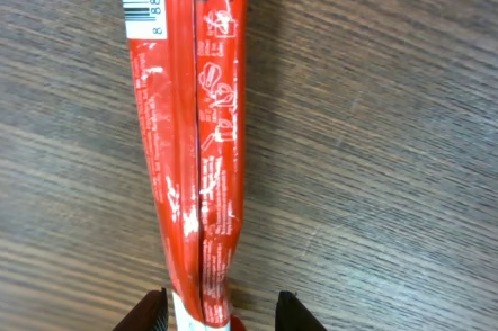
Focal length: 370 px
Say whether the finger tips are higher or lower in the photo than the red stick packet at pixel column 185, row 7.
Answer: Lower
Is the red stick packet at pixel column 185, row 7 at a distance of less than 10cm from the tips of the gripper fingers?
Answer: Yes
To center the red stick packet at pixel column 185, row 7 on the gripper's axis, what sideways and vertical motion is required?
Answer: Left: 0.7cm, then up: 7.1cm
